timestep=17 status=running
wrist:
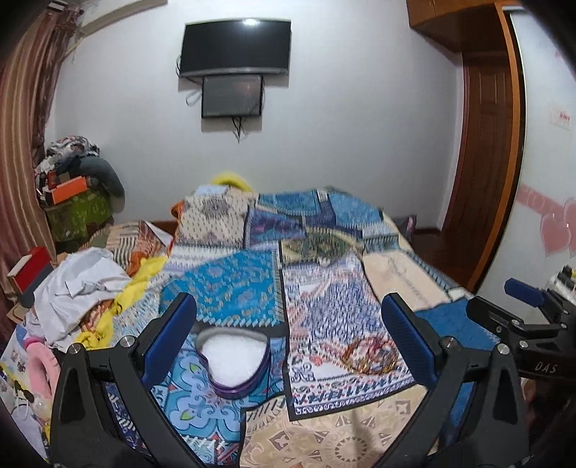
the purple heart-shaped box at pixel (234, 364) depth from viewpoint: 236 millimetres
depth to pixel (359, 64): 1236 millimetres
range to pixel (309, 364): 228 millimetres
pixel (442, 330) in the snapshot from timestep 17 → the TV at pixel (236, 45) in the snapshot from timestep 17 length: 1662 millimetres
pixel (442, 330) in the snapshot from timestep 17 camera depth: 252 millimetres
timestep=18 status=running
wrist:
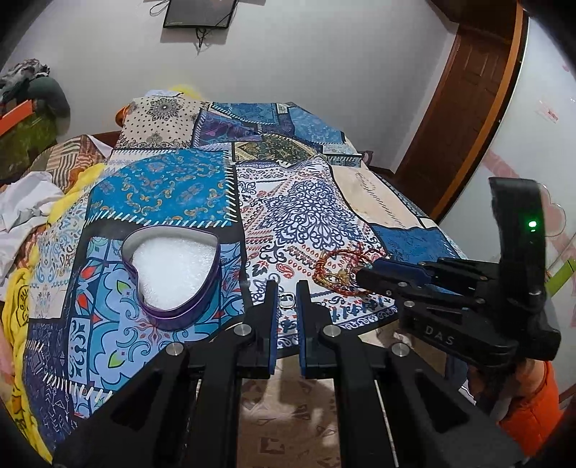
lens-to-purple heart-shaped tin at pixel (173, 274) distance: 177 millimetres
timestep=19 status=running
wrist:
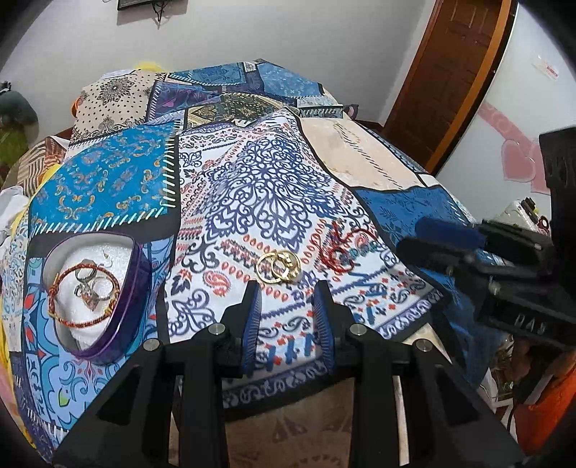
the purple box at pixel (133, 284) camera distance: 119 millimetres
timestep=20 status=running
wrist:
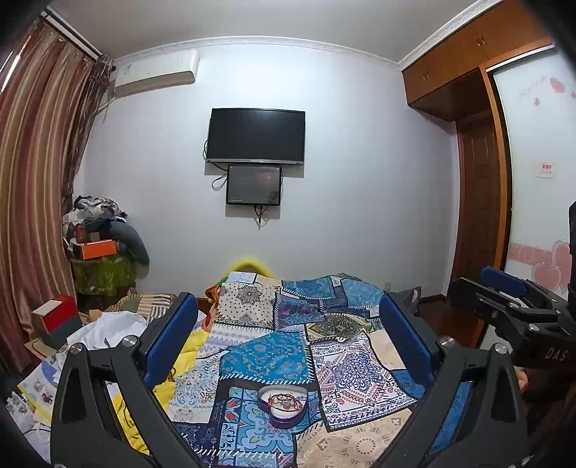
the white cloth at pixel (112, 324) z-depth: 644 millimetres
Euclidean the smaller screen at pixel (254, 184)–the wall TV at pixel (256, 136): 371 millimetres
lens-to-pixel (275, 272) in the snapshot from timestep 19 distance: 135 millimetres
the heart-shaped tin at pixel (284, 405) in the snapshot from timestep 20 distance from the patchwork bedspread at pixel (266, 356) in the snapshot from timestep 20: 181 millimetres
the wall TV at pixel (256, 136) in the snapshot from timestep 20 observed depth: 1521 millimetres
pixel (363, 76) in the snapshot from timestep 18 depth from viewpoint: 1341 millimetres
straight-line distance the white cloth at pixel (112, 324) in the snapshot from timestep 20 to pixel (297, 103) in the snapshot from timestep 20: 1900 millimetres
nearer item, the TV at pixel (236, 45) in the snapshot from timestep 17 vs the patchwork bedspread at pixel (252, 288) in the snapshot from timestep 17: the patchwork bedspread
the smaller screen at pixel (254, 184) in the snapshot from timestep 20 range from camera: 1558 millimetres
